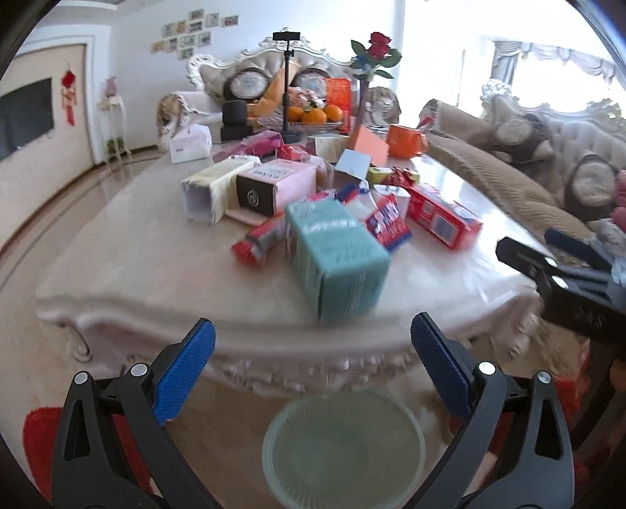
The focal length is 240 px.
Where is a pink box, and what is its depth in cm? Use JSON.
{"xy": [270, 186], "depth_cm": 23.7}
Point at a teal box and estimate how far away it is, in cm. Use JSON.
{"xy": [340, 264], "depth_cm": 13.6}
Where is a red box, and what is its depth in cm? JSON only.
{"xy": [457, 227], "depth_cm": 22.7}
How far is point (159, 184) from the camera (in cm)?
36.2
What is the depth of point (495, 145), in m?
1.11
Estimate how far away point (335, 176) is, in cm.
28.2
